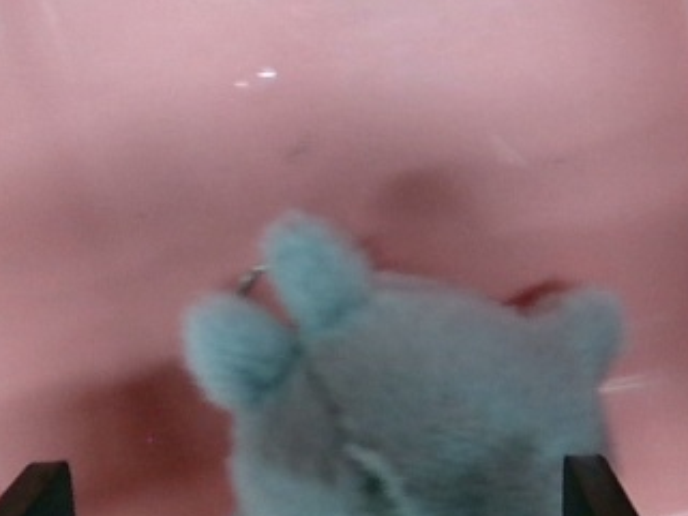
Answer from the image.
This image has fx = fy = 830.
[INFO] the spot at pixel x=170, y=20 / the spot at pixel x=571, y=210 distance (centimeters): 11.3
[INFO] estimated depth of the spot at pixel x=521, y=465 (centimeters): 16.9
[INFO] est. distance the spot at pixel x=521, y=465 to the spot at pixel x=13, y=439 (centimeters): 15.0
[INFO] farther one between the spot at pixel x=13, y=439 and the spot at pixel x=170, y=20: spot at pixel x=13, y=439
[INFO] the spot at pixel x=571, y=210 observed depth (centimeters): 21.3
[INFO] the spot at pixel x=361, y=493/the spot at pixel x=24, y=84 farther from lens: spot at pixel x=24, y=84
